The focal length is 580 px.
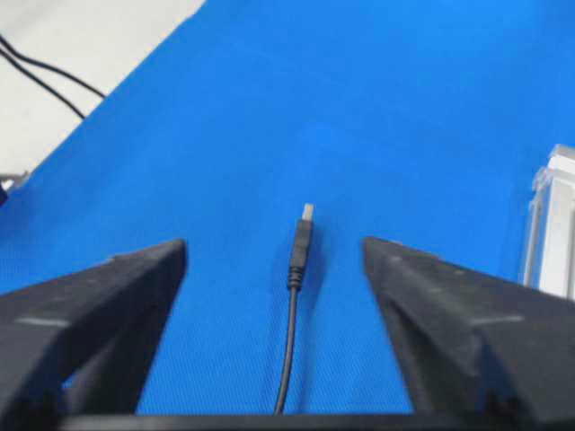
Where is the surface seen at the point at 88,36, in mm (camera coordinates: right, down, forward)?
(-134, -129, 400)

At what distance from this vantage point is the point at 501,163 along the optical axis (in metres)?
0.34

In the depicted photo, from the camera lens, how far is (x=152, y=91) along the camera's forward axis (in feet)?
1.16

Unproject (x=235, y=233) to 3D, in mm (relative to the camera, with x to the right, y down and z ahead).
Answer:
(-24, 5, 293)

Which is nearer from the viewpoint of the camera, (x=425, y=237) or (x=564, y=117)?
(x=425, y=237)

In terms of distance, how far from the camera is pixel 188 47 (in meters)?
0.39

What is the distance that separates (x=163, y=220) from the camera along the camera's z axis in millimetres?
294

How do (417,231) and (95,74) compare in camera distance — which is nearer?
(417,231)

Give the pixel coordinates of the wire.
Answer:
(292,306)

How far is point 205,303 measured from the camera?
0.877ft

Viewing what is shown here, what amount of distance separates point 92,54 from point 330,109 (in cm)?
16.5

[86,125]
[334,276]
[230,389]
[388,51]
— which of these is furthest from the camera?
[388,51]

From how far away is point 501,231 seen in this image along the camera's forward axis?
30.6cm

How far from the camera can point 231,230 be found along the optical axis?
29.4 cm

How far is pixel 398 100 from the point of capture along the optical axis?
0.37 meters

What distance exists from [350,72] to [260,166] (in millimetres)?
107

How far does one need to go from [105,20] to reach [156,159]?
0.15 m

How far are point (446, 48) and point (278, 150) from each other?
0.532 feet
